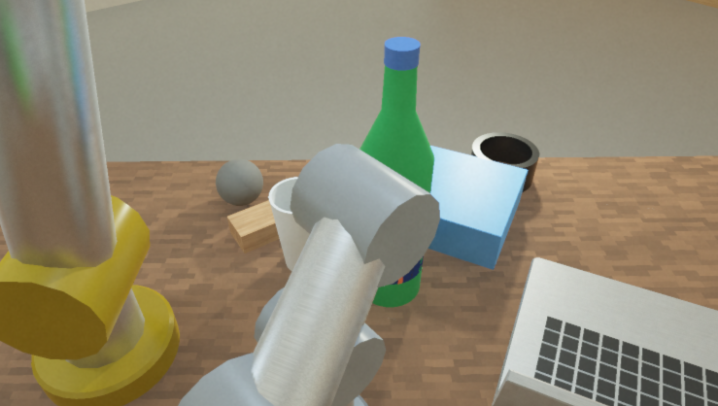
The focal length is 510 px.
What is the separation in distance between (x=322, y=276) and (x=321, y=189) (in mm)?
57

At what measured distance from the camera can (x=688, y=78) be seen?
242.2cm

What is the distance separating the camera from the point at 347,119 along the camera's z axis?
7.006 ft

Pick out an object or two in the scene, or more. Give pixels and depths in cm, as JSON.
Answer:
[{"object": "ball", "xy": [239, 182], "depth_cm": 68.8}, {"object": "box", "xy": [474, 205], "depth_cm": 64.6}]

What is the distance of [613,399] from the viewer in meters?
0.497

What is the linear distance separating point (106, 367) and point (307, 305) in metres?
0.326

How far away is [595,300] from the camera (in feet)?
1.932

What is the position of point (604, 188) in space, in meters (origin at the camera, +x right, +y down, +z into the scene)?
(0.362, -0.021, 0.765)

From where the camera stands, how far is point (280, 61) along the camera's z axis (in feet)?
8.456

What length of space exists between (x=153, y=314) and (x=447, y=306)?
0.328 metres

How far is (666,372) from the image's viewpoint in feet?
1.701

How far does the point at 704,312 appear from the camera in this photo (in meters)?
0.577

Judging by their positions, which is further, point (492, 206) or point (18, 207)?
point (492, 206)

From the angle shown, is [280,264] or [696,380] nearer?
[696,380]

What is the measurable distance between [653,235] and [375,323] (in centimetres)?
39.9

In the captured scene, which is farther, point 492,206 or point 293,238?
point 492,206

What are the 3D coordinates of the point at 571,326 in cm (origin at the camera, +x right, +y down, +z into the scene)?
(22.9, 13.3, 56.0)

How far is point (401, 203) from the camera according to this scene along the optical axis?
0.286 meters
